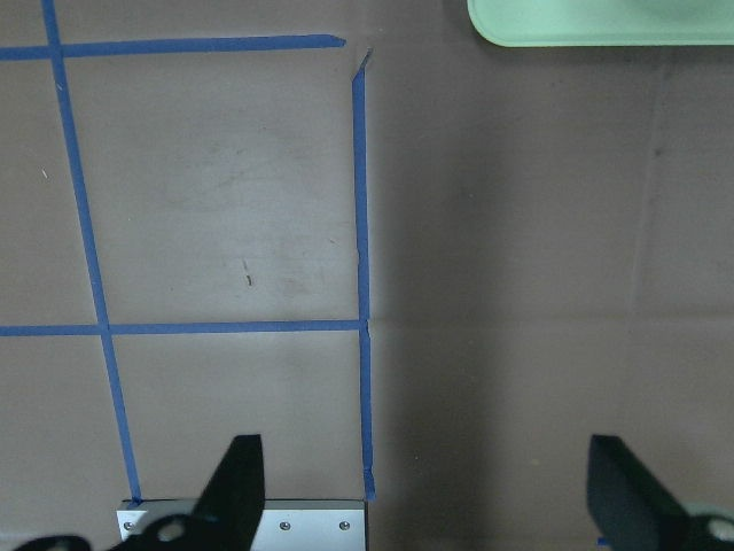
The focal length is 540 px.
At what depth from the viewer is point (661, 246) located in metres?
0.47

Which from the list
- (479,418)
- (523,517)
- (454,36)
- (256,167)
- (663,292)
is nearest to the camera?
(454,36)

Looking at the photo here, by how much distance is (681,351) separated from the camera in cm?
50.0

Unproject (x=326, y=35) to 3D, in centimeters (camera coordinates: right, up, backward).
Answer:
(-4.0, 18.8, -42.0)

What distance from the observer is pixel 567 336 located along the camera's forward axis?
497 mm

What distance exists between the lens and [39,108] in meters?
0.44

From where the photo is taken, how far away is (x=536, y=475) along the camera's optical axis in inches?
21.48

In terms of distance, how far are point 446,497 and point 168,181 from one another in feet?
1.35

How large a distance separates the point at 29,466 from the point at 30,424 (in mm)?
53

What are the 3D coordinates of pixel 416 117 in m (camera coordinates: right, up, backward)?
(0.033, 0.129, -0.439)

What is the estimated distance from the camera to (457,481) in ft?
1.80

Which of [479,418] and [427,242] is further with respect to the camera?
[479,418]

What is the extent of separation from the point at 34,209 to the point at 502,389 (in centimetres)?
45.5

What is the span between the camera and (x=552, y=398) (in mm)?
518

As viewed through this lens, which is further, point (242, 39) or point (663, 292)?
point (663, 292)

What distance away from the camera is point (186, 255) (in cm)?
47.7

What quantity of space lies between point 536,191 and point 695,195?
0.447 ft

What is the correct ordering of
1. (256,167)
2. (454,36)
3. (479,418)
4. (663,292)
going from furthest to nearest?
1. (479,418)
2. (663,292)
3. (256,167)
4. (454,36)

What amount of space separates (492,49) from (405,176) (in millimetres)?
120

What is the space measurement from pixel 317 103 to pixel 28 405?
0.41 metres

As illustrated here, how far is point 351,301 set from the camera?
1.606 ft

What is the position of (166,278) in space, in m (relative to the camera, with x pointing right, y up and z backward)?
(-0.190, -0.003, -0.485)
